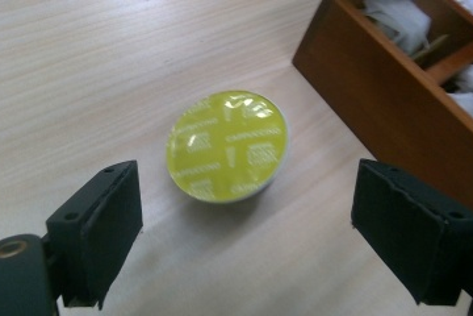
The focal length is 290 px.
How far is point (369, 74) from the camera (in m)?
0.15
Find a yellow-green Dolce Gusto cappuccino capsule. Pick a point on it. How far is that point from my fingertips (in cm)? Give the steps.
Where the fingertips would meet: pixel (243, 177), depth: about 11.4 cm
Yellow-green Dolce Gusto cappuccino capsule: pixel (227, 141), depth: about 12.1 cm
Forward = object depth - fingertip depth = 12.1 - 11.4 = 0.7 cm
Right of the fingertips: about -0.6 cm
Down from the fingertips: about -1.4 cm
Straight-line distance = sqrt(forward^2 + right^2 + down^2) = sqrt(0.7^2 + (-0.6)^2 + (-1.4)^2) = 1.7 cm
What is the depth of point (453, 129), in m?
0.13
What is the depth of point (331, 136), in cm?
17.7
